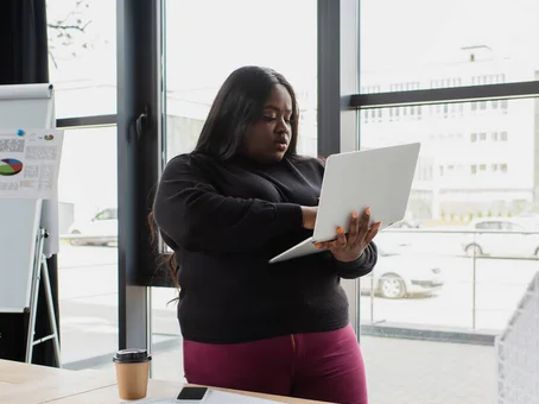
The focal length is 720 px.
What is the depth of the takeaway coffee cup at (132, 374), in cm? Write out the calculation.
Edge pixels: (132, 348), (132, 400)
True span across the view ≈ 10.6 cm
Span in pixels = 400 - 348 = 52 px
Depth = focal length × true span / span in pixels = 720 × 10.6 / 52 = 146.8 cm
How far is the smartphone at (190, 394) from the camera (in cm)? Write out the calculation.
Edge pixels: (178, 393), (206, 393)
True span across the view ≈ 5.7 cm
Span in pixels = 206 - 178 = 28 px
Depth = focal length × true span / span in pixels = 720 × 5.7 / 28 = 146.6 cm
